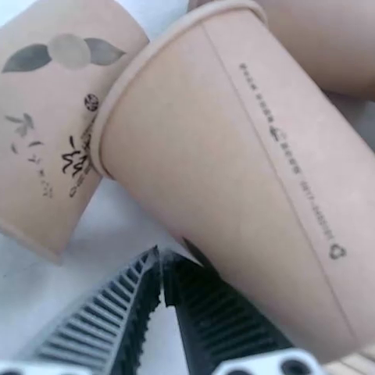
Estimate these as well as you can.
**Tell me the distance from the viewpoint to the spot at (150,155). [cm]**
About 10.7 cm.

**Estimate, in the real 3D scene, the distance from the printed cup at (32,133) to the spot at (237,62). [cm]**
Looks like 6.4 cm.

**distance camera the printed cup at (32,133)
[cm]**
Close to 10.6 cm.

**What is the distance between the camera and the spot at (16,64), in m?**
Somewhere near 0.106 m.

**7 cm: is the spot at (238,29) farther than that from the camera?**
yep

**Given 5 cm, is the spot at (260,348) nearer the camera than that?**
nope

